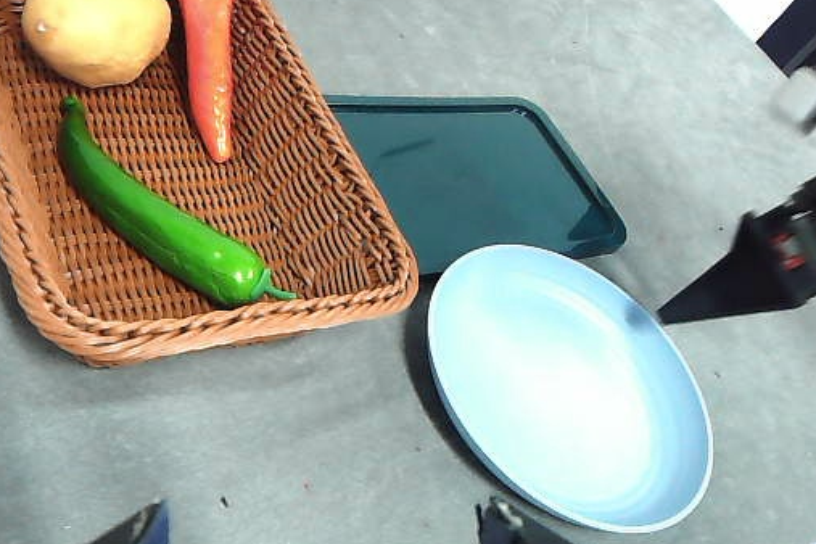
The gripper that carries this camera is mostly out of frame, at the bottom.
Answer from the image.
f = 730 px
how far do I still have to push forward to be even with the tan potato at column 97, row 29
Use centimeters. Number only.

31.0

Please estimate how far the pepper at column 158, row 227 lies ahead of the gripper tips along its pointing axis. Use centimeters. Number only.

25.0

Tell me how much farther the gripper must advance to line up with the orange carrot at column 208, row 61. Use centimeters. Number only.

34.9

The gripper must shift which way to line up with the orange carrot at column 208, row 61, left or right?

left

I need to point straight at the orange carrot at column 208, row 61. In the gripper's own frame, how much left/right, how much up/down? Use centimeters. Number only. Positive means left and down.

(6.9, -9.4)

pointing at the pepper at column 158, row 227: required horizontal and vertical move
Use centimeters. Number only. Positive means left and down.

(8.4, -1.4)

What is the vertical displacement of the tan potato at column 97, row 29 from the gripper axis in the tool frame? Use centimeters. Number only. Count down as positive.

-10.7

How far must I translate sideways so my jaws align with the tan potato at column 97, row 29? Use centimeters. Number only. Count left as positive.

12.1

